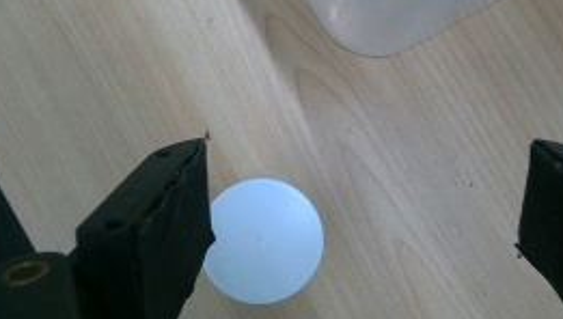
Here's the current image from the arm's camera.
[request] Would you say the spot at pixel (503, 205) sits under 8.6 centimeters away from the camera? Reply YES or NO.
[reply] NO
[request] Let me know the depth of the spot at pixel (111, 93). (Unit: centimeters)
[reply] About 20.8 centimeters
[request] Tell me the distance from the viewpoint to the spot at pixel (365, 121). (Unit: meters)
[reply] About 0.208 meters
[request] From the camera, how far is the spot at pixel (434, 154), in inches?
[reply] About 8.2 inches
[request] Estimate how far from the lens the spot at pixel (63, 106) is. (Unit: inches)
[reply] About 8.2 inches
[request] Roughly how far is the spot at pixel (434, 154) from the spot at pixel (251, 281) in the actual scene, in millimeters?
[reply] About 105 millimeters
